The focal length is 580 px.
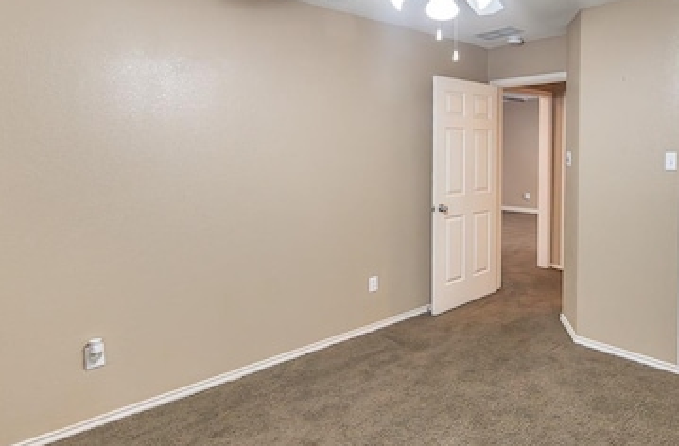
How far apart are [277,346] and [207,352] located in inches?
19.3

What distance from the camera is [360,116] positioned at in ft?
13.9

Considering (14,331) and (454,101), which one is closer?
(14,331)

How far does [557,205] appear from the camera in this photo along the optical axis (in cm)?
656

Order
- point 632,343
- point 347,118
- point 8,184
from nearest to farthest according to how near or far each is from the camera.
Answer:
point 8,184, point 632,343, point 347,118

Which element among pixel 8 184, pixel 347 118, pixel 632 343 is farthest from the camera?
pixel 347 118

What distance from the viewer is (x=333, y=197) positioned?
162 inches

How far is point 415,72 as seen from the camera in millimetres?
4566

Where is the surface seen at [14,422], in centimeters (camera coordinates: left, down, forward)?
(144, 91, 287)

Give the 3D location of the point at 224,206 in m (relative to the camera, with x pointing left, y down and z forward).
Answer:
(0.65, -0.09, 3.57)

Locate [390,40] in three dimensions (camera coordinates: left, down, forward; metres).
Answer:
(-0.41, -1.36, 4.39)

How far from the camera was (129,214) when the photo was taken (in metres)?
3.20

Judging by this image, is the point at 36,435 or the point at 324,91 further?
the point at 324,91

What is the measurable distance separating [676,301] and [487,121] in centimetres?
244

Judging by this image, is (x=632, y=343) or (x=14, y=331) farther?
(x=632, y=343)

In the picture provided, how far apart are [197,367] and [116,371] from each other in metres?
0.45

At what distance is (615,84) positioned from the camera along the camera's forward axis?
351 cm

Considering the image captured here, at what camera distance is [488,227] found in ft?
17.1

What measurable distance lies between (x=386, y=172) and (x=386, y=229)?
434mm

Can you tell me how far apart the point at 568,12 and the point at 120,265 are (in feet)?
10.4

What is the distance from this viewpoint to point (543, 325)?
4289mm

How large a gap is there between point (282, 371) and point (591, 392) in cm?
187

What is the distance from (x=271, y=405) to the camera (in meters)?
3.19
